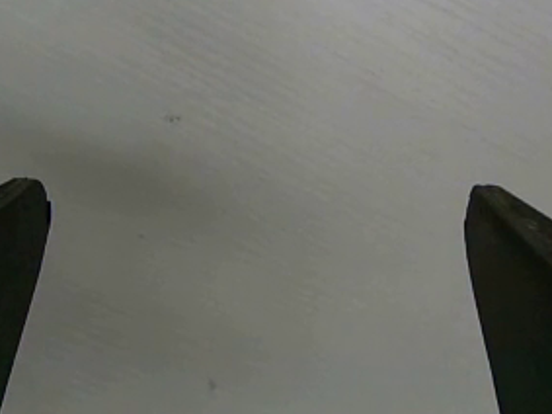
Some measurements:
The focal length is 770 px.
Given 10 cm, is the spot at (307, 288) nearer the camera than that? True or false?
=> false
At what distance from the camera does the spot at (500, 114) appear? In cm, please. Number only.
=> 28.0
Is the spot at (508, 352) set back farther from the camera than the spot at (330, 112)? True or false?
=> false
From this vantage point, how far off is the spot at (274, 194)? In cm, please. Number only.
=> 28.0
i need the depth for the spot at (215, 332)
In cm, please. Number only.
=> 29.6
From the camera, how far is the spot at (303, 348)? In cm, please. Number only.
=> 30.2
